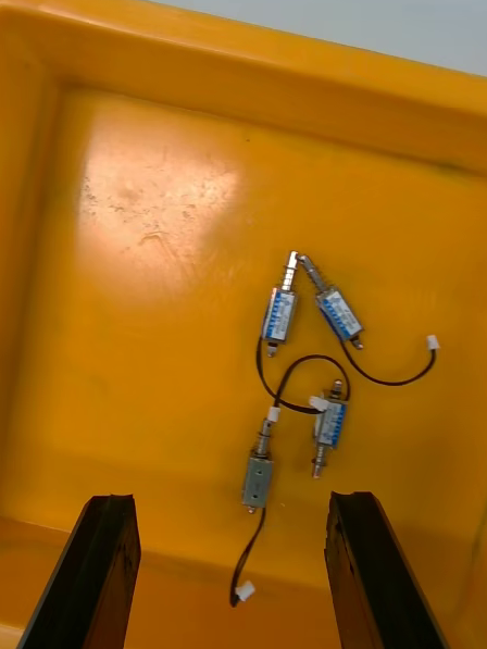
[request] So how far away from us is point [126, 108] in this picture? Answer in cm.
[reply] 23.8 centimetres.
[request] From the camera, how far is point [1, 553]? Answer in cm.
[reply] 24.8 centimetres.
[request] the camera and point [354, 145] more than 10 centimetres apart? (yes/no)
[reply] Yes.
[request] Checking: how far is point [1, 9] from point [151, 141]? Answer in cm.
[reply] 8.9 centimetres.
